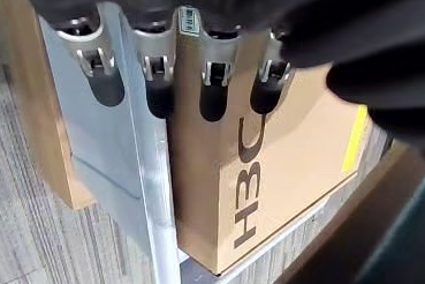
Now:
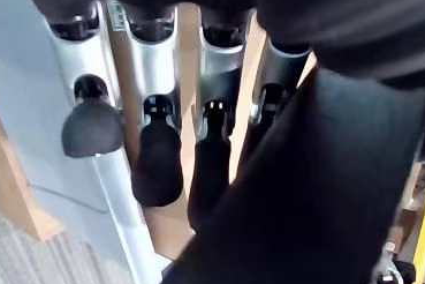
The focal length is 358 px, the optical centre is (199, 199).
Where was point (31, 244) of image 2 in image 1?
[63, 208]
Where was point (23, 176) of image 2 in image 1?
[68, 145]
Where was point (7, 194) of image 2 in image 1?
[50, 159]
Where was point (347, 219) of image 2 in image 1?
moved
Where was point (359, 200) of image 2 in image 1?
moved
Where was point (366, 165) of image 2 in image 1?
moved
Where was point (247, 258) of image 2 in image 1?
moved
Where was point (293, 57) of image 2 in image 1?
moved
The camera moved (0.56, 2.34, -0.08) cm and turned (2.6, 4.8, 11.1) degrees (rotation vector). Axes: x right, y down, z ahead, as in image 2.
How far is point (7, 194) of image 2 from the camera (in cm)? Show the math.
Same point in image 1: (50, 159)
Lens distortion: small
Corrected for the turn = (50, 159) rotated by (-2.6, -4.8, -11.1) degrees = (10, 207)
Parallax in y = 207 - 194 = 13 px
Pixels from centre = 207 - 199 = 8 px
Depth = (focal length * move down - pixels from centre * move ahead) / parallax = (358 * 2.34 - 8 * (-0.08)) / 13 = (837.72 - (-0.64)) / 13 = 838.36 / 13 = 64.5 cm
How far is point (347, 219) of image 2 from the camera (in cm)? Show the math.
Same point in image 1: it moved, so can't triangulate
Depth by eye: about 7.4 cm
